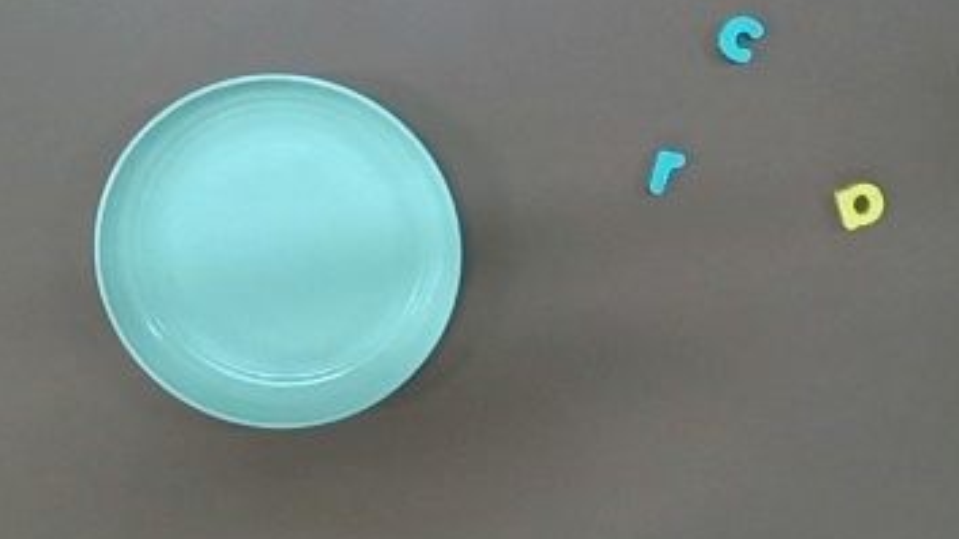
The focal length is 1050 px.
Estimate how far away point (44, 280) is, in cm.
59.3
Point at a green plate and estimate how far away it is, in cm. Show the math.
Position in the image: (274, 250)
Endpoints: (96, 251), (461, 251)
Size in the image = 461 - 96 = 365 px
Actual size ≈ 19.8 cm
Depth = focal length · actual size / size in the image = 1050 · 19.8 / 365 = 57.0 cm
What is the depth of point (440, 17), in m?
0.571
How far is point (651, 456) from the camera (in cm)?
62.9
